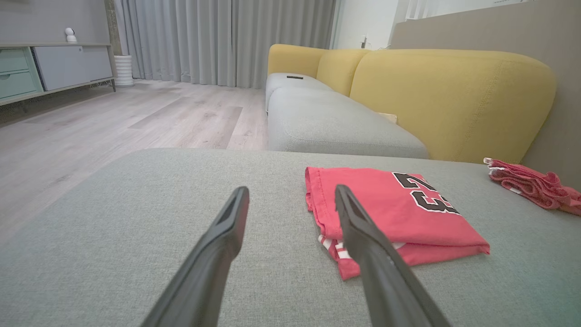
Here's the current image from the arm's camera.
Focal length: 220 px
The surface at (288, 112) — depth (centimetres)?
95.0 centimetres
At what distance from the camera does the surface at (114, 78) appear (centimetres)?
243.6 centimetres
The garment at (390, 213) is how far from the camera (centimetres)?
28.5 centimetres
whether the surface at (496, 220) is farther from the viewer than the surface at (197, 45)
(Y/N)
N
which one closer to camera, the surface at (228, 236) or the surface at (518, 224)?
the surface at (228, 236)
